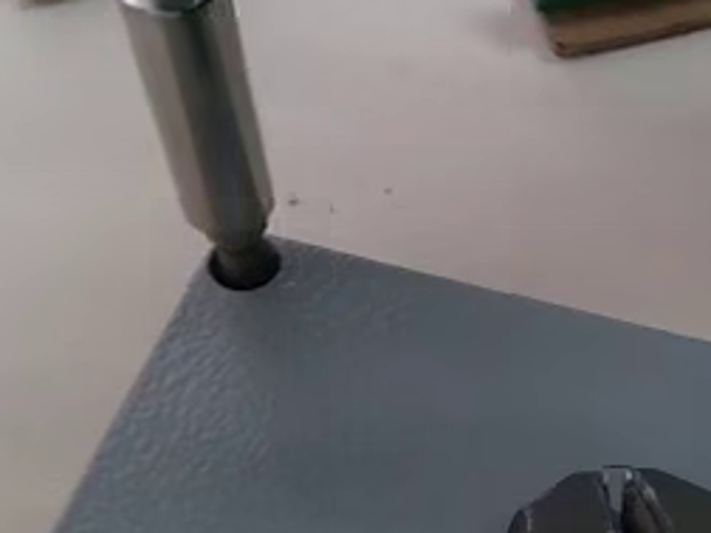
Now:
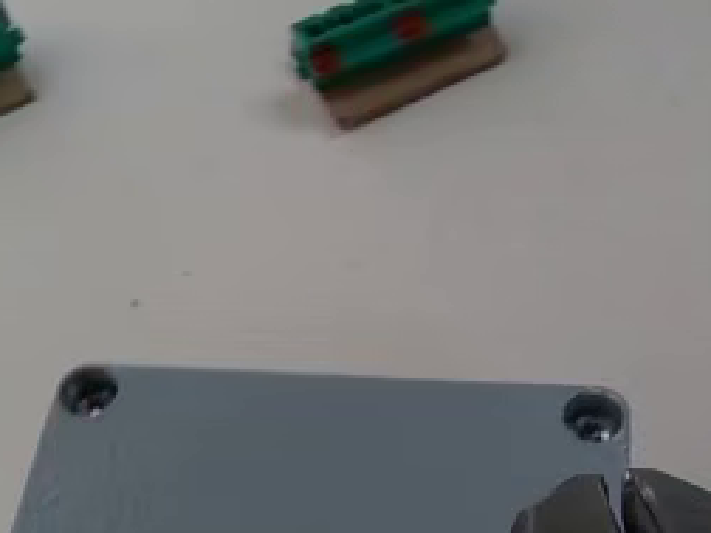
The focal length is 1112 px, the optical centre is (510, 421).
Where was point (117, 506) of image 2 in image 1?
[253, 404]
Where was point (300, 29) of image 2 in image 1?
out of view
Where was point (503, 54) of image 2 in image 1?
out of view
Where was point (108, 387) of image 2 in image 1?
[268, 262]
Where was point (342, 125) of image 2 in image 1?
[561, 53]
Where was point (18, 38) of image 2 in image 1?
out of view
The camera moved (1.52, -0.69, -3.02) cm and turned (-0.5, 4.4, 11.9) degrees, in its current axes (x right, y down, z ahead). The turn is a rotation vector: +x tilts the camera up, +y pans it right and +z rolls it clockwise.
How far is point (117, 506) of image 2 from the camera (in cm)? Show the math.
Match in image 1: (253, 404)
Lens distortion: small
Without the rotation = (253, 404) rotated by (0.5, -4.4, -11.9) degrees = (163, 457)
Disparity in y = 457 - 506 = -49 px
Pixels from centre = 457 - 421 = 36 px
Depth = (focal length * move down - pixels from centre * move ahead) / disparity = (1112 * (-0.69) - 36 * (-3.02)) / (-49) = (-767.28 - (-108.72)) / (-49) = -658.56 / (-49) = 13.4 cm
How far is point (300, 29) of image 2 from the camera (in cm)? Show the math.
Match in image 1: out of view, so can't triangulate
Depth: about 23.5 cm
